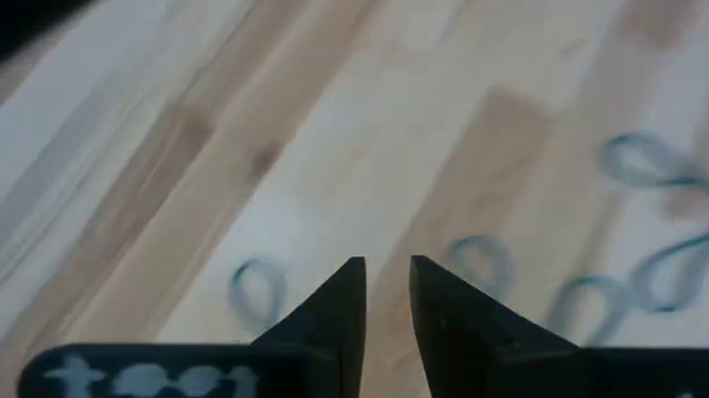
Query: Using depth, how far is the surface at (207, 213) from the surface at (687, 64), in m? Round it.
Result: 0.32m
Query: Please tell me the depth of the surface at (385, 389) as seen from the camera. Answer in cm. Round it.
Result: 20cm
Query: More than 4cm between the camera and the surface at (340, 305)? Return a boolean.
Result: true
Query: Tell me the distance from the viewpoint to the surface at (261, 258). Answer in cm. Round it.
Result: 22cm
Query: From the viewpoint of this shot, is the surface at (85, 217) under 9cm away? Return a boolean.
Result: false
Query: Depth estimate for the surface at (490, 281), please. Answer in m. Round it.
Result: 0.21m
